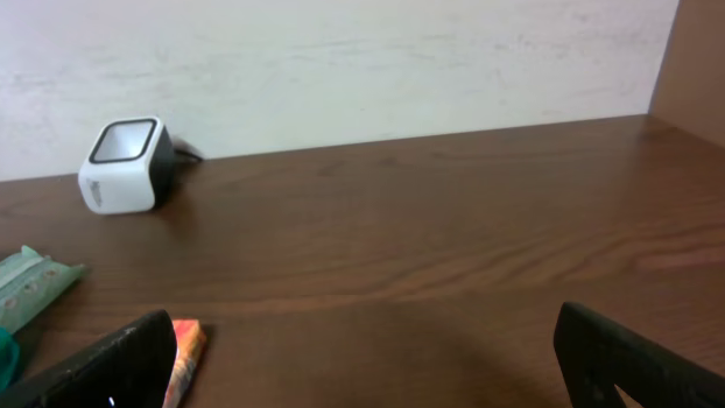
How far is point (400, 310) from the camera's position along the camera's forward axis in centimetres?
31.1

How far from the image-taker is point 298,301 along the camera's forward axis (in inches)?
12.92

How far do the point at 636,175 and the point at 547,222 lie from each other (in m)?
0.168

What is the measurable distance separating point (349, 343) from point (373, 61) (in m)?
0.416

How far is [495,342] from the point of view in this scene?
0.279m

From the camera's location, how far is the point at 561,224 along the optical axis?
39.5 cm

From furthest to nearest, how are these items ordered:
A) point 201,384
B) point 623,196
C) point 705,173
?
point 705,173 → point 623,196 → point 201,384

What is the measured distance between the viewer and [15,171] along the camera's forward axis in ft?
1.906

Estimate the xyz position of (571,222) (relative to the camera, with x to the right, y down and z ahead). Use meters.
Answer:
(0.218, 0.019, 0.396)

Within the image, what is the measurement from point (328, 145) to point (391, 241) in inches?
10.89

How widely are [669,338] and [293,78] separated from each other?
514mm

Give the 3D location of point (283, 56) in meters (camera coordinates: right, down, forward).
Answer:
(-0.113, -0.212, 0.541)

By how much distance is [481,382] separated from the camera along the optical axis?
253 millimetres

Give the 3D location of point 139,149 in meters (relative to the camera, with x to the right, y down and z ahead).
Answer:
(-0.286, -0.070, 0.478)

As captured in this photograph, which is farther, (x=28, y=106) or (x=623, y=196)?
(x=28, y=106)

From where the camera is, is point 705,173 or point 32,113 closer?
point 705,173

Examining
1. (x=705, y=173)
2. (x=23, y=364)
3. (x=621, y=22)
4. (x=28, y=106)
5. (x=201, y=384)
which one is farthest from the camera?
(x=621, y=22)

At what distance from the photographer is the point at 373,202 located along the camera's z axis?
1.501ft

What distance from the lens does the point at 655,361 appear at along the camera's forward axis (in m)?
0.066

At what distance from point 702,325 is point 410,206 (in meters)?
0.268

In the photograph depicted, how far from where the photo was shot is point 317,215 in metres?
0.444

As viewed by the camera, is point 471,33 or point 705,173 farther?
point 471,33

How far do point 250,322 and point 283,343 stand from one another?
0.128 feet
